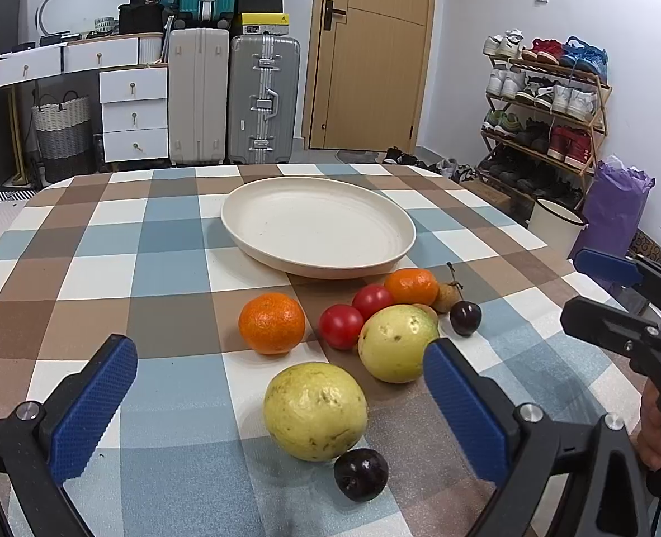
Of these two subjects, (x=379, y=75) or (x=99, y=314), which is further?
(x=379, y=75)

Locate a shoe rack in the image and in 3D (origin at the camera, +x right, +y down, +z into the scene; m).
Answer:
[541,110], at (1.015, -0.685, 1.256)

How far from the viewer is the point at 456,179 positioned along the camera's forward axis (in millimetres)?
1896

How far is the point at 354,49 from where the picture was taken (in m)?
1.990

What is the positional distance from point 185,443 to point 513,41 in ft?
6.283

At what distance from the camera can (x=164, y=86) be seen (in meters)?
1.337

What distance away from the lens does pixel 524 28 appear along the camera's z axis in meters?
1.346

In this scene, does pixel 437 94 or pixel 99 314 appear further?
pixel 437 94

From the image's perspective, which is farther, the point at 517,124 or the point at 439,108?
the point at 439,108

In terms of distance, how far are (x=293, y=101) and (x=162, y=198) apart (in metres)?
1.442

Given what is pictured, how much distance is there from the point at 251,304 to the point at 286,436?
96 millimetres

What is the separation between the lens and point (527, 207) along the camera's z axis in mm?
1468

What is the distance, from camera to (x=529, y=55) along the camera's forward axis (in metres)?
1.195

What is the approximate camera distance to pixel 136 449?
141 millimetres

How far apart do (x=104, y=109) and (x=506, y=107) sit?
213.8cm

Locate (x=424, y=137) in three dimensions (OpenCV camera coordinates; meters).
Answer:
(0.780, -1.018, 2.538)

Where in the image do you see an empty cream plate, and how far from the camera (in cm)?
(317, 228), 36.6 cm

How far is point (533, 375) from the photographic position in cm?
23.0

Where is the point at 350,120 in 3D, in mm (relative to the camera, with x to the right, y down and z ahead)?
(169, -1049, 2297)
